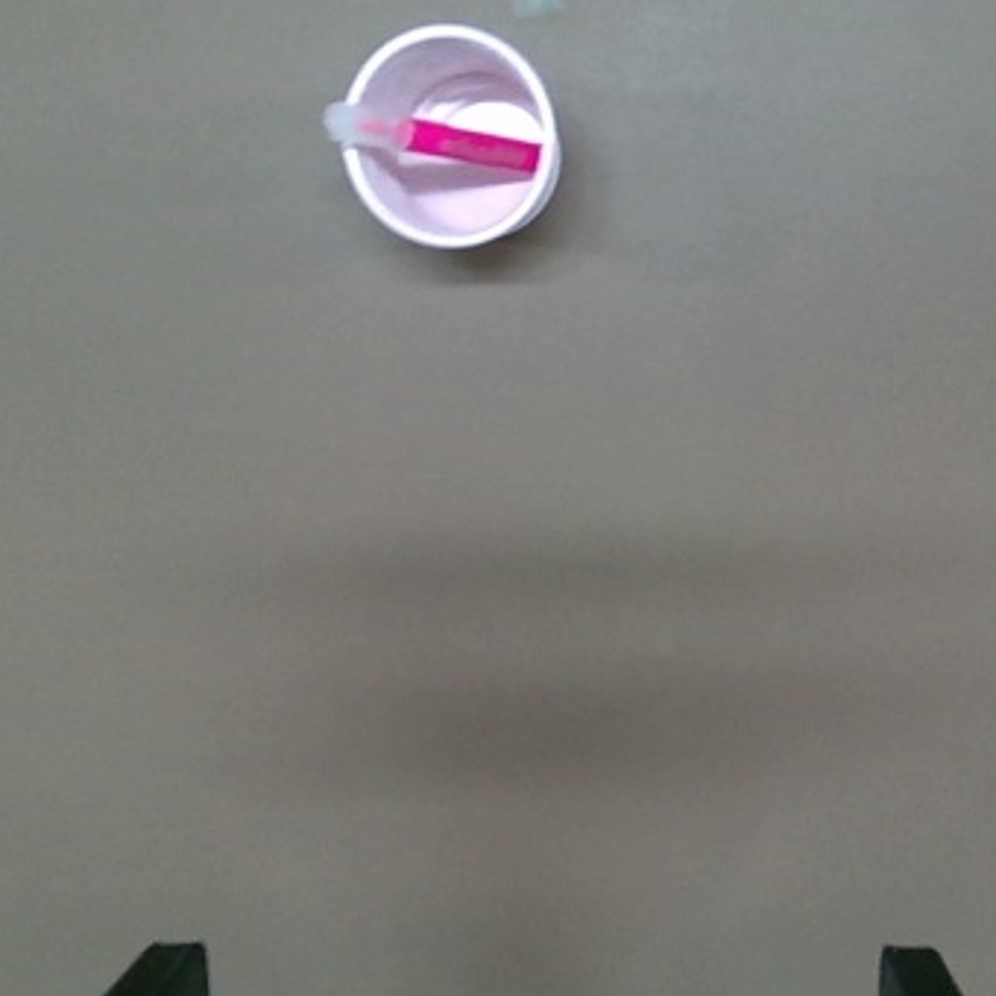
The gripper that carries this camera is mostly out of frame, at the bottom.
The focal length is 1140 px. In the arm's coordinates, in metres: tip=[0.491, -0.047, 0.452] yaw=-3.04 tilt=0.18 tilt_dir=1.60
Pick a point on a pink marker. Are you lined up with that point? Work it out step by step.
Pink marker: pixel (361, 127)
Spot straight below the gripper: (611, 430)
Gap right in the image ≈ -0.100 m
Gap up in the image ≈ 0.147 m
Image right, in the arm's axes = (cos(yaw), sin(yaw)) = (cos(-3.04), sin(-3.04)) = (-0.995, -0.101)
Image up, in the arm's axes = (-sin(yaw), cos(yaw)) = (0.101, -0.995)
Move = gap right · image right + gap up · image up = -0.100 · (-0.995, -0.101) + 0.147 · (0.101, -0.995) = (0.114, -0.136) m
New position = tip + move = (0.491, -0.047) + (0.114, -0.136) = (0.605, -0.183) m
Length of the move = √(0.114² + (-0.136)²) = 0.177 m
Lined up (within 0.02 m)? 0.177 ≥ 0.02, so no
